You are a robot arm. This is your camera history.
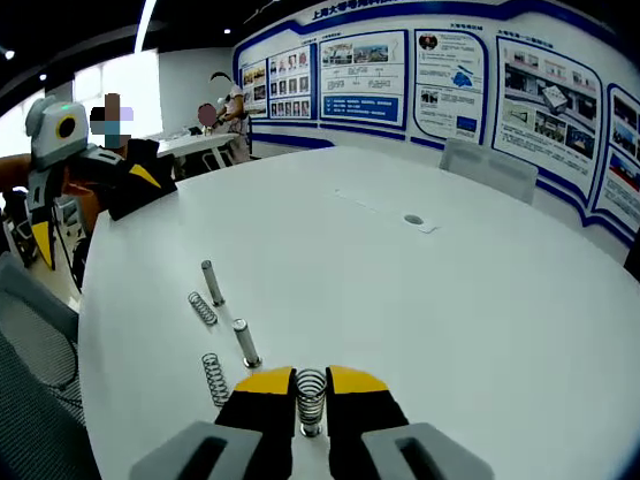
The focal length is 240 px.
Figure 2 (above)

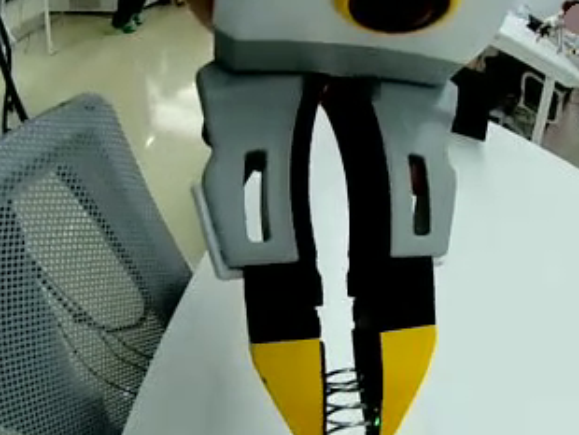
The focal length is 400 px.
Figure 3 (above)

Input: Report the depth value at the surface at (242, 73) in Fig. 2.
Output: About 357.6 centimeters from the camera.
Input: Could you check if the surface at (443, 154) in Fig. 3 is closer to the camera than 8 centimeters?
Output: No
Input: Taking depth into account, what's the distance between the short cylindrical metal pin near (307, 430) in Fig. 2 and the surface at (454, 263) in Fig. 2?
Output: They're about 31.3 centimeters apart.
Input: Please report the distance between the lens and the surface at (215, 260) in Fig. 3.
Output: It's 11.0 centimeters away.
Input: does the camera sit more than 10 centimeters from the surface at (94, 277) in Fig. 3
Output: Yes
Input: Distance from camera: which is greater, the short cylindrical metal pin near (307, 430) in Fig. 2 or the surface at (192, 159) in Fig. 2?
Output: The surface at (192, 159) in Fig. 2 is the more distant one.
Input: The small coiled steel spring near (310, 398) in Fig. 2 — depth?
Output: The depth is 9.9 centimeters.
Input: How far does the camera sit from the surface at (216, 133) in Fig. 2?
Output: The surface at (216, 133) in Fig. 2 sits about 230.3 centimeters away.
